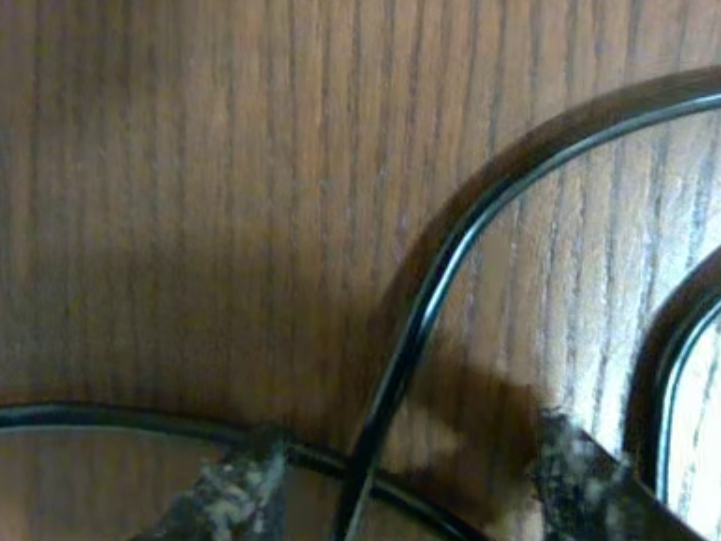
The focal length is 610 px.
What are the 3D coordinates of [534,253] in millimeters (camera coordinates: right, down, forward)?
(27, -3, 93)

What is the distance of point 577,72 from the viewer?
8.7 cm

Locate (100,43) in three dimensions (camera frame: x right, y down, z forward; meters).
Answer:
(-0.040, -0.035, 0.097)

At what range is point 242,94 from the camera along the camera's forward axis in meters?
0.095

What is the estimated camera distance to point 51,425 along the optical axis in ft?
0.356

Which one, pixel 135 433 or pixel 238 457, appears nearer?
pixel 238 457

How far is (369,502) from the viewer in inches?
4.09

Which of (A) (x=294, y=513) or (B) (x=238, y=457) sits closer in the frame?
(B) (x=238, y=457)

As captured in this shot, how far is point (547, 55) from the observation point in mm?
88

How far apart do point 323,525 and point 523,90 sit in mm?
79

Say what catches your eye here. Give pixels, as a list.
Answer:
- black cables (426, 291)

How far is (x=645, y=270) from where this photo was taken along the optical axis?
3.57 inches

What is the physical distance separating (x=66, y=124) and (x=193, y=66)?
2.3cm

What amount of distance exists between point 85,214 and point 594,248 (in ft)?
0.269

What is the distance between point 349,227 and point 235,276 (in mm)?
21

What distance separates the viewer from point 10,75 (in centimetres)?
10.0

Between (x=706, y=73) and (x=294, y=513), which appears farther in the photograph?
(x=294, y=513)

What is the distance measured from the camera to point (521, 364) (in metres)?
0.096
